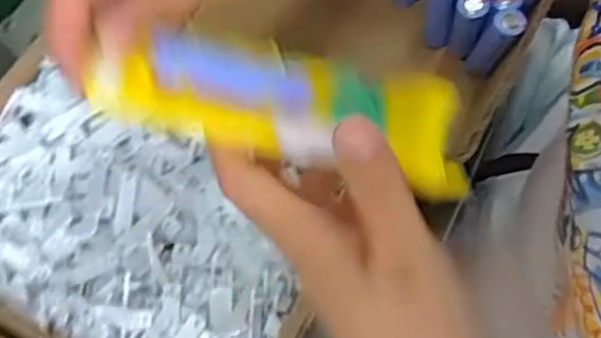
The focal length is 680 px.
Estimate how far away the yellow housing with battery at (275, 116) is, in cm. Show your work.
Edges: (83, 82), (469, 178)
True size ≈ 16.9 cm
Apparent size = √((469 - 83)² + (178 - 82)²) = 398 px
Depth = focal length · true size / apparent size = 680 · 16.9 / 398 = 28.9 cm
